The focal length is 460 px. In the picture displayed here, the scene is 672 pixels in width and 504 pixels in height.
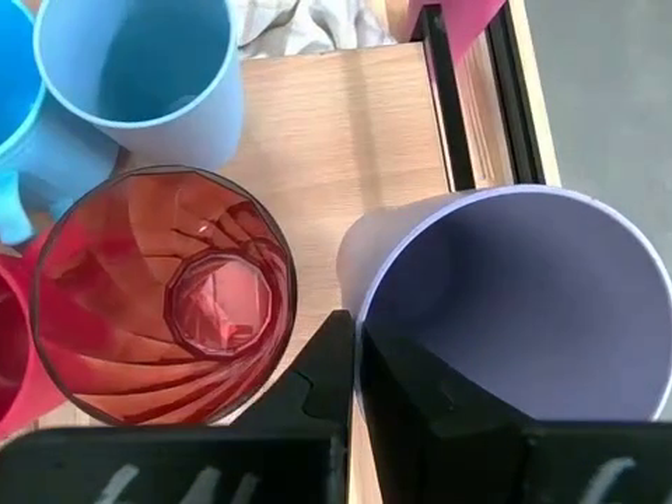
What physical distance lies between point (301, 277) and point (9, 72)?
0.611 feet

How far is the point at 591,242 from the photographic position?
0.366ft

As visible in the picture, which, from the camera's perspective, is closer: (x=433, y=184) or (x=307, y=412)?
(x=307, y=412)

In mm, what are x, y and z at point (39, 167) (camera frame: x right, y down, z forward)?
(-133, -38, 196)

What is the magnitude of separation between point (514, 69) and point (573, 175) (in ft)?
3.52

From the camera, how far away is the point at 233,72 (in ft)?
0.60

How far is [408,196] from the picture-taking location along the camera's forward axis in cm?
28.0

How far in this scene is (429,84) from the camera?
0.29 metres

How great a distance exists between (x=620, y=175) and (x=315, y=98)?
1.41m

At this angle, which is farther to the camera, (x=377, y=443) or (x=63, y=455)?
(x=377, y=443)

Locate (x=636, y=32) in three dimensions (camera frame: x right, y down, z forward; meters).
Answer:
(0.956, -0.699, 1.478)

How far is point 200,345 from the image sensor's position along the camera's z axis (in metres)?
0.25

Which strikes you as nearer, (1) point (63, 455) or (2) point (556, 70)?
(1) point (63, 455)

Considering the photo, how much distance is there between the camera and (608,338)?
117mm

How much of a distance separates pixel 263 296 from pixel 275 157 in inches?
3.35

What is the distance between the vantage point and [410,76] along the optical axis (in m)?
0.29

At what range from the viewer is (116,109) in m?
0.22

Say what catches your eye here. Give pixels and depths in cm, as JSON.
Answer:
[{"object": "orange-red translucent tumbler", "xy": [164, 297], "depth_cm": 24.5}, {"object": "lavender tumbler", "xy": [518, 303], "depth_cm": 14.9}]
